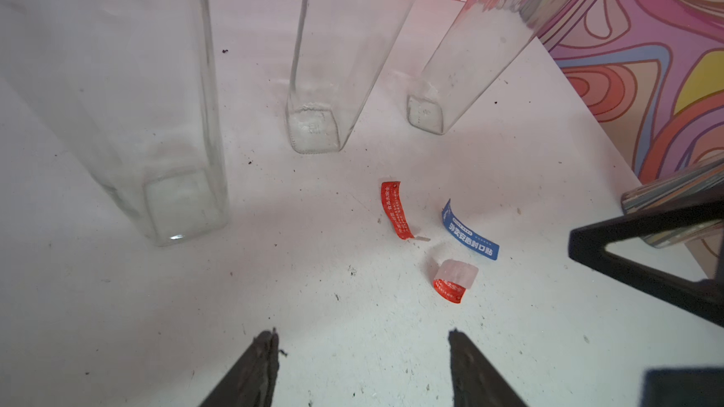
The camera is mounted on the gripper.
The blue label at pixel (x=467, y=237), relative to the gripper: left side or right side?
right
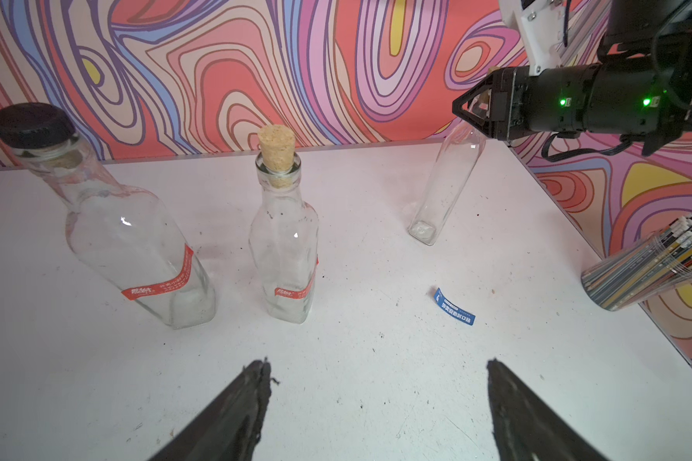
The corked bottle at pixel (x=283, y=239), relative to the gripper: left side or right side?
left
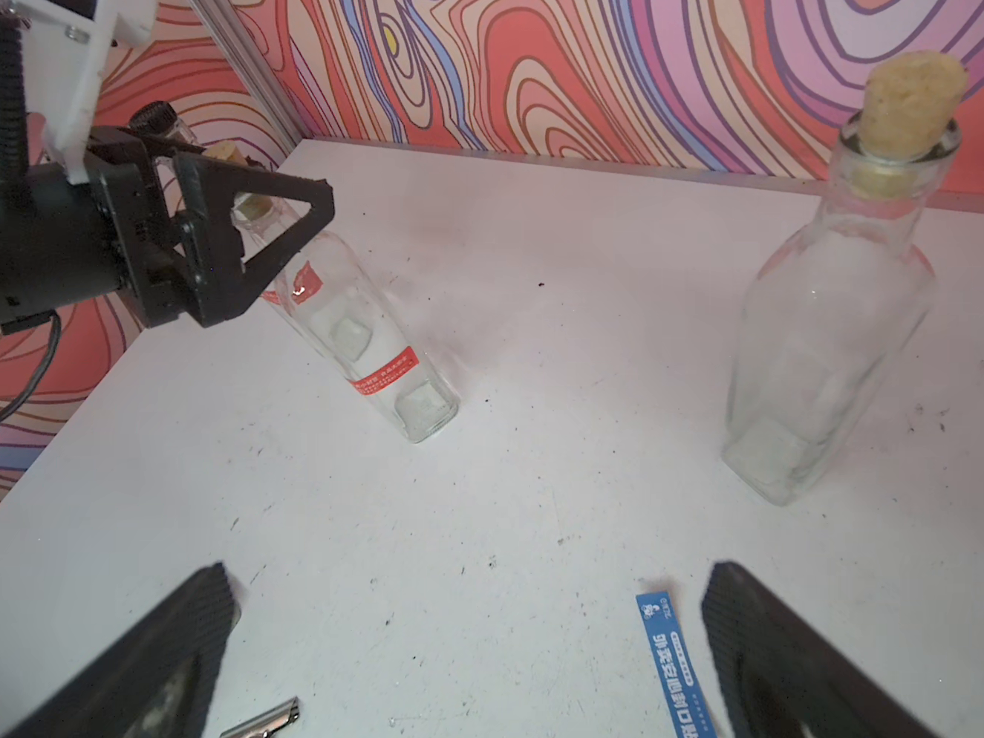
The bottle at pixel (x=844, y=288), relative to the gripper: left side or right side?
right
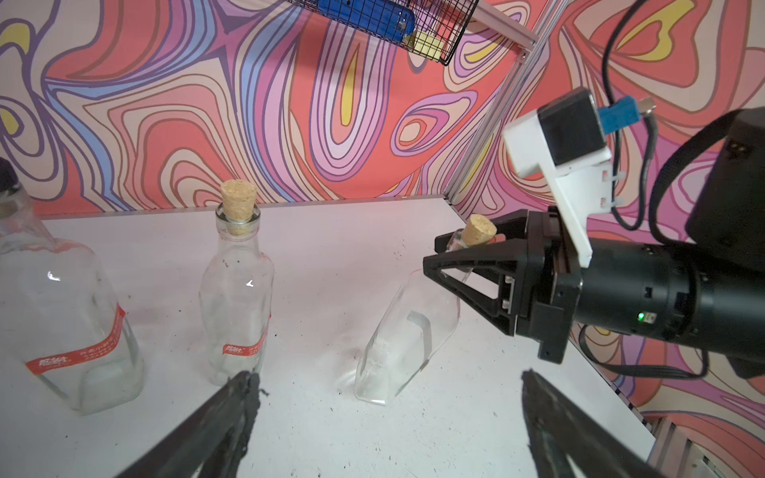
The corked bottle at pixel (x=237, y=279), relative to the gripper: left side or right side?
left
